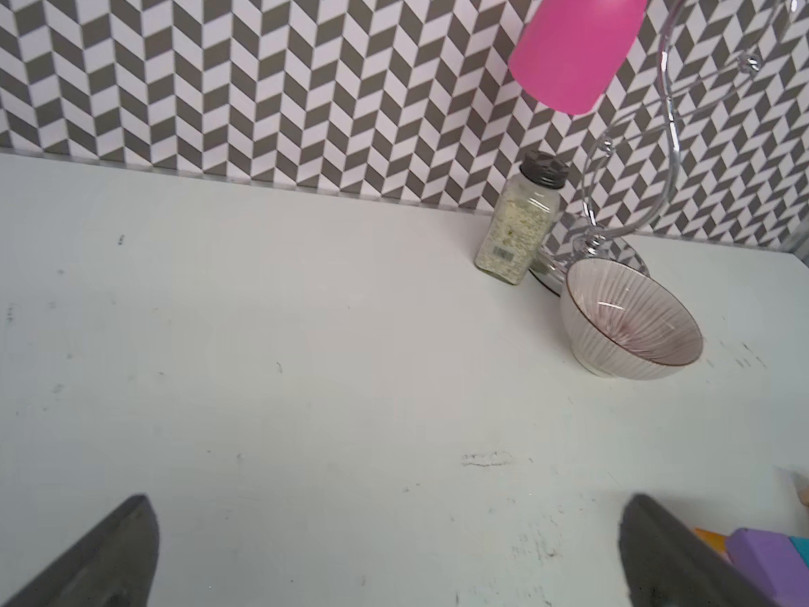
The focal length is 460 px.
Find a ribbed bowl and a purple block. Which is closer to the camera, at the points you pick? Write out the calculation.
Ribbed bowl: pixel (635, 333), depth ≈ 42.4 cm
Purple block: pixel (765, 556), depth ≈ 23.1 cm
Depths: 23.1 < 42.4
Closer to the camera: purple block
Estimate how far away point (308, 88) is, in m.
0.47
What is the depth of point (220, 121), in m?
0.47
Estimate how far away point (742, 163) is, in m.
0.63
